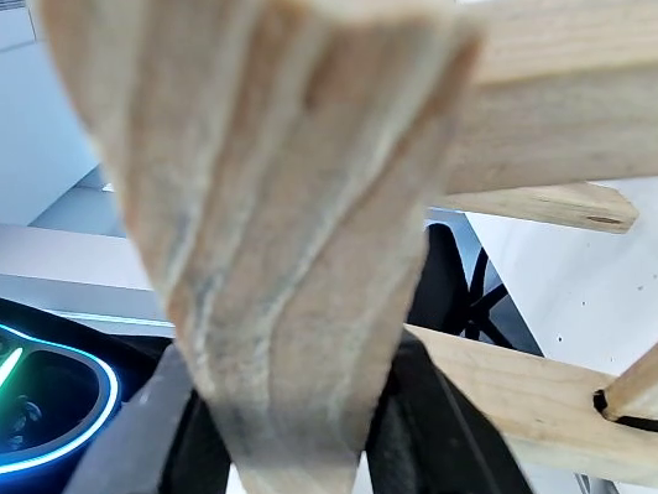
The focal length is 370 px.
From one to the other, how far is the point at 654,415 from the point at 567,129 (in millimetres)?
113

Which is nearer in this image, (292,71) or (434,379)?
(292,71)

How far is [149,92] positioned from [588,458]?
0.160 m

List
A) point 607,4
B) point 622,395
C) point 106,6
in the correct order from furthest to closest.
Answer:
1. point 622,395
2. point 607,4
3. point 106,6

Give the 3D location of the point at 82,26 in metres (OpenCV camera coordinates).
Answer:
(-0.024, -0.021, 0.037)

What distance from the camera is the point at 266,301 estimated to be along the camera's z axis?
0.177ft

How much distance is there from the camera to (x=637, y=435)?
127 millimetres

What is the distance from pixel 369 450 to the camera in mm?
72

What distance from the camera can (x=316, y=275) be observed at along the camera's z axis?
5.3cm

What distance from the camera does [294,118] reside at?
4.2 cm

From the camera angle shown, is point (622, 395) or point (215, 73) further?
point (622, 395)

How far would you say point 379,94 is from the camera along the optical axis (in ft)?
0.137

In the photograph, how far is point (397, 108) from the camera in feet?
0.139

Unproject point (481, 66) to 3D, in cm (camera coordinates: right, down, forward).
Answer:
(2.2, -2.6, 5.8)

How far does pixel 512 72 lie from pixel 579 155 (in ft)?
0.066

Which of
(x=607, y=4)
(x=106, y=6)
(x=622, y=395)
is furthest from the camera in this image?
(x=622, y=395)

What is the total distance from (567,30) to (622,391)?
0.113m

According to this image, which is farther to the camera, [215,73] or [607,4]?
[607,4]

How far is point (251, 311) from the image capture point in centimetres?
5.4

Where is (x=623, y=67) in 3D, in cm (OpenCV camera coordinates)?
(4.0, -2.4, 5.5)

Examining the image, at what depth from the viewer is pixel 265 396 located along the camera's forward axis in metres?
0.060
